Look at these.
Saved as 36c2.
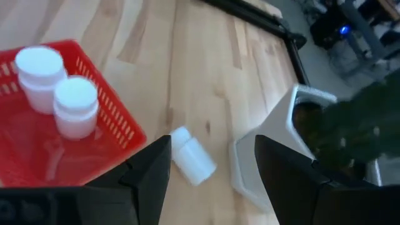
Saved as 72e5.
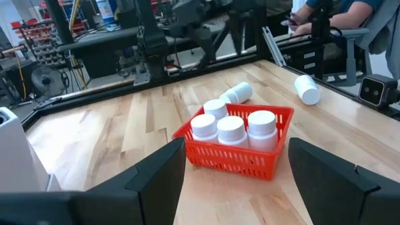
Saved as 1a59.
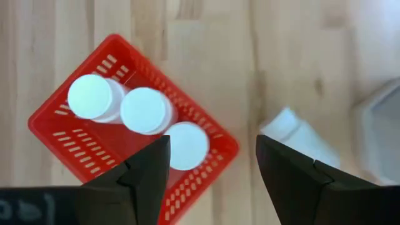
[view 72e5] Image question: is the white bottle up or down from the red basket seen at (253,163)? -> Up.
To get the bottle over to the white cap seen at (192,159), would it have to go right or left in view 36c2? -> Right.
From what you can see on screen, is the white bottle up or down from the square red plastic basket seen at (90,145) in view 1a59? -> Up.
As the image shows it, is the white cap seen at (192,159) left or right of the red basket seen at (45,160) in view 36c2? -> Right.
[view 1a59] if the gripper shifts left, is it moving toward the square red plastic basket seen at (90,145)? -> Yep.
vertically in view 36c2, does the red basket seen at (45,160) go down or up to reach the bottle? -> Up.
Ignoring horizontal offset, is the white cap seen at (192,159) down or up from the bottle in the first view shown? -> Down.
